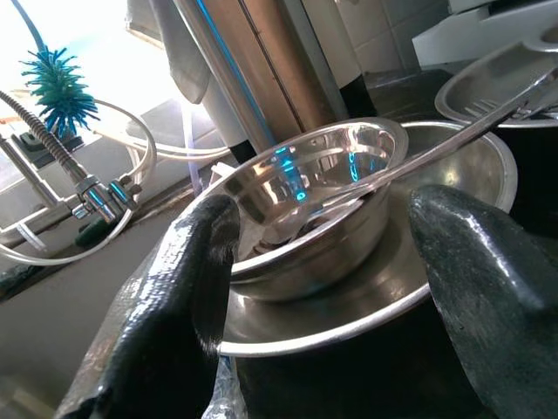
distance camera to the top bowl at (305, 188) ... 23 cm
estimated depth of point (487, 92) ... 25 cm
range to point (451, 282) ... 8 cm
